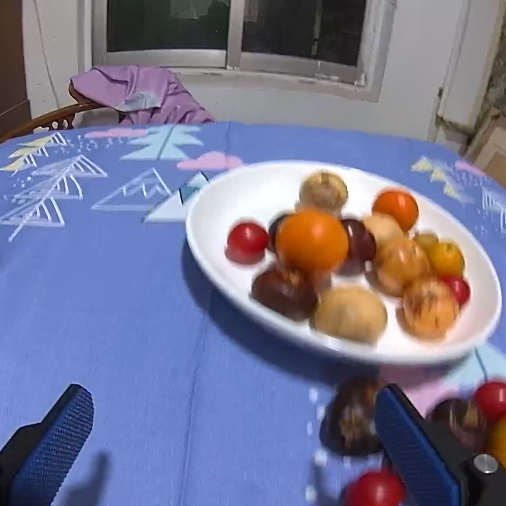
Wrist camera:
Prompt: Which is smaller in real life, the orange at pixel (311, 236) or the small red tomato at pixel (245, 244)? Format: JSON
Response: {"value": "small red tomato"}

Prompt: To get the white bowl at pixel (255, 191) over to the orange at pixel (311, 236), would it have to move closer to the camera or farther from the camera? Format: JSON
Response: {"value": "closer"}

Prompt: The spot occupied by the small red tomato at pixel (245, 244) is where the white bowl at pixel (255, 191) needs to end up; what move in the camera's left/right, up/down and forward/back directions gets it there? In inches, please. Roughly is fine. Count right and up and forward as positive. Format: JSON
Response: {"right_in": 0, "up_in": -2, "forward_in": -3}

